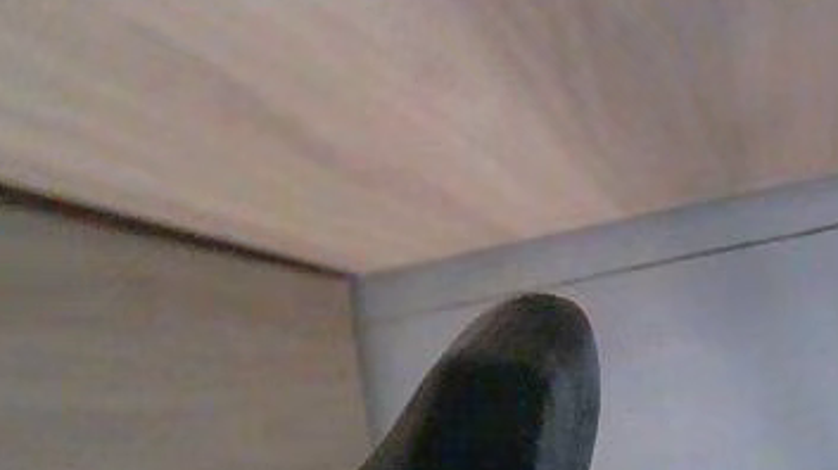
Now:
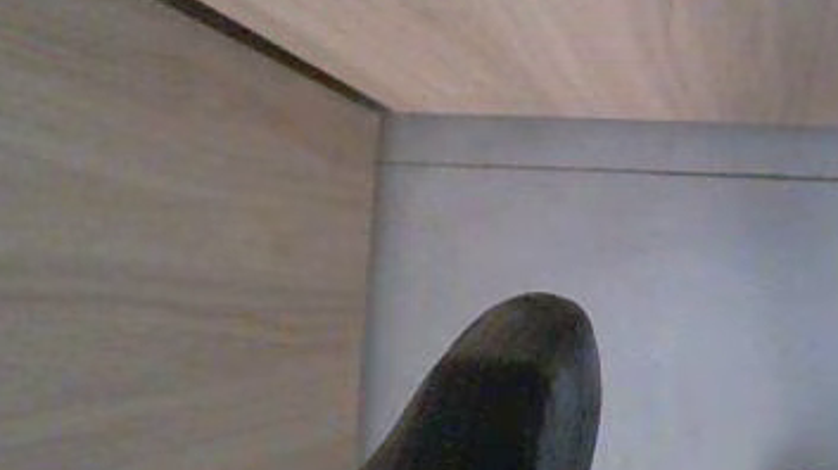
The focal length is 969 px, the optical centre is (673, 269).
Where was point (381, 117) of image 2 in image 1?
[348, 283]
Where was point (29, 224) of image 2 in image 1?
out of view
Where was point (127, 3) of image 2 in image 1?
[77, 239]
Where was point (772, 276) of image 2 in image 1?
[761, 341]
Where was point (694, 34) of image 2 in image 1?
[619, 134]
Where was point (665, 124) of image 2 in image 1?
[622, 222]
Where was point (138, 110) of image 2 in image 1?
[109, 337]
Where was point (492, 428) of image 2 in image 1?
on the gripper
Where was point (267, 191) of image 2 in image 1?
[251, 382]
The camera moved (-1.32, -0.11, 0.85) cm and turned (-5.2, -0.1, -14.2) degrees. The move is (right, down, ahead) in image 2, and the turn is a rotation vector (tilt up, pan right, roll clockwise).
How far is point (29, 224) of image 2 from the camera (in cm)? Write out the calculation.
In image 1: out of view, so can't triangulate
Estimated depth: about 35.8 cm
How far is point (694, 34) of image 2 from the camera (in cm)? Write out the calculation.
In image 1: (619, 134)
Lens distortion: small
Without the rotation = (619, 134) rotated by (5.2, 0.1, 14.2) degrees = (666, 35)
Parallax in x = 666 - 694 = -28 px
Pixels from centre = 666 - 673 = -7 px
Depth = (focal length * move right - pixels from centre * move ahead) / parallax = (969 * (-1.32) - (-7) * 0.85) / (-28) = (-1279.08 - (-5.95)) / (-28) = -1273.13 / (-28) = 45.5 cm
